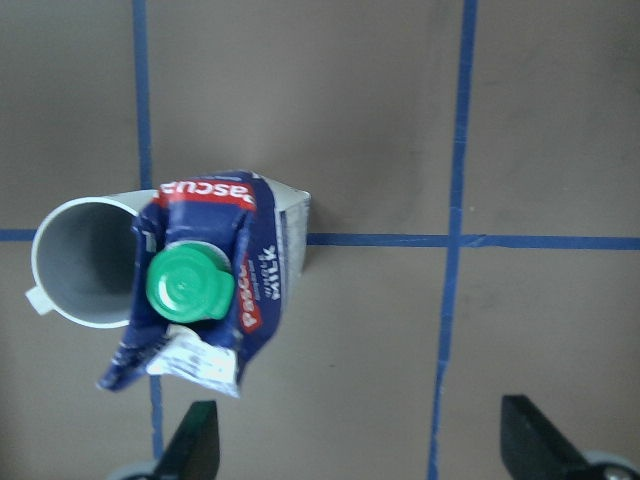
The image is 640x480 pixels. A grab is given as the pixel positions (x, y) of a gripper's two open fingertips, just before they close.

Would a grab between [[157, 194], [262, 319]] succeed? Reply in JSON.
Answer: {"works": false, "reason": "finger_hits_object"}

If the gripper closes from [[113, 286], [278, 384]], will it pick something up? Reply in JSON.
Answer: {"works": true}

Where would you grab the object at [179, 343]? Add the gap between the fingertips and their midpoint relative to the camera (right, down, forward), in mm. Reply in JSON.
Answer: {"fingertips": [[133, 268], [288, 270]], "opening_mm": 69, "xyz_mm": [-49, 13, 204]}

